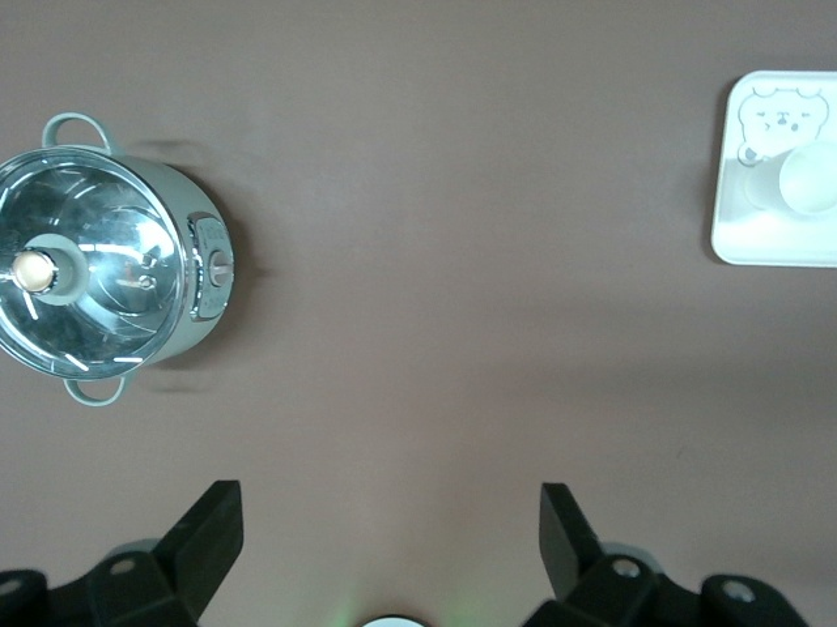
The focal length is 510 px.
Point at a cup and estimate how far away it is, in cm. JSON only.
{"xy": [794, 182], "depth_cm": 51.8}
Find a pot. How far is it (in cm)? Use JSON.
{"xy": [118, 248], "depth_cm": 58.1}
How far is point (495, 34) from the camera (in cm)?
59.2
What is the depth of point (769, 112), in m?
0.589
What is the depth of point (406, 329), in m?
0.653
